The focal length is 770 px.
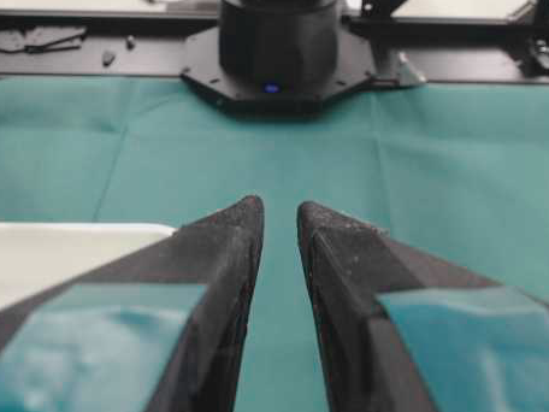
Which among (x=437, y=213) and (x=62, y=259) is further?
(x=437, y=213)

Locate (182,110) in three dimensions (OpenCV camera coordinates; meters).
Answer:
(-0.096, -0.100, 0.794)

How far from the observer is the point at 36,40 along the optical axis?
91.2 cm

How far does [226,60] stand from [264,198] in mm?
205

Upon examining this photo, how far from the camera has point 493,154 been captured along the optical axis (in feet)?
2.412

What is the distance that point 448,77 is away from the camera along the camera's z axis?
86.8 cm

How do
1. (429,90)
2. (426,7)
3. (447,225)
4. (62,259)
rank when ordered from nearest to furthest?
(62,259) < (447,225) < (429,90) < (426,7)

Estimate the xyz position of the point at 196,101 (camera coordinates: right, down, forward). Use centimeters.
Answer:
(-8.2, -11.1, 81.0)

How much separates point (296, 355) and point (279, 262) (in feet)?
0.326

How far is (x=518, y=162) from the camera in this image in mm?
725

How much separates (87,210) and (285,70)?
255 millimetres

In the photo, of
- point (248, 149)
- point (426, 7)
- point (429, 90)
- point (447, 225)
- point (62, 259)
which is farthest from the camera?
point (426, 7)

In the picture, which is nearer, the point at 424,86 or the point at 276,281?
the point at 276,281

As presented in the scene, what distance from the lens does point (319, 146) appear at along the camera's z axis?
740 mm

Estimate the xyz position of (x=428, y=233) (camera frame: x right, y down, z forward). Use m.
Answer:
(0.125, 0.022, 0.627)

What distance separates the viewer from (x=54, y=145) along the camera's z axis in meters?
0.727

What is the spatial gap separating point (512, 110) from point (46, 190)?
48.3 cm

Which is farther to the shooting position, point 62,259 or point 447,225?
point 447,225

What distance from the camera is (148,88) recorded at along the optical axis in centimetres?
83.4

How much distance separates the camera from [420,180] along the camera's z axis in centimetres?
69.4

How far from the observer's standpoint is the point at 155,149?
725 millimetres

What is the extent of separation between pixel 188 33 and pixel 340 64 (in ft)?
0.721

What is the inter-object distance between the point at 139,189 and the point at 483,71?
0.441 m
